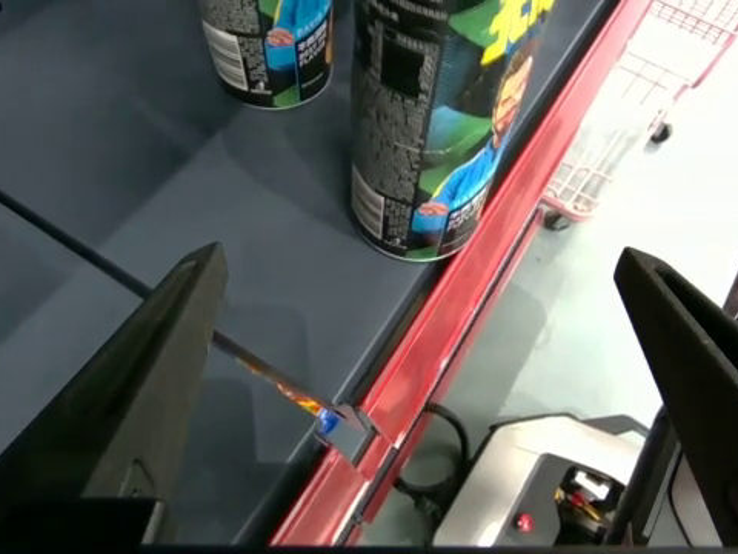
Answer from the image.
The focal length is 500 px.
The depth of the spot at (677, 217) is 1404 millimetres.
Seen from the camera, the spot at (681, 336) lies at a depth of 102 millimetres.
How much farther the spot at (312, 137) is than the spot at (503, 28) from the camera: 137 millimetres.
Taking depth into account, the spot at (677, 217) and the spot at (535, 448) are 880 millimetres apart.
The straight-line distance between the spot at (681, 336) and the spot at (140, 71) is 314 millimetres.
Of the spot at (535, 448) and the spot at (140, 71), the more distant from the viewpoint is the spot at (535, 448).
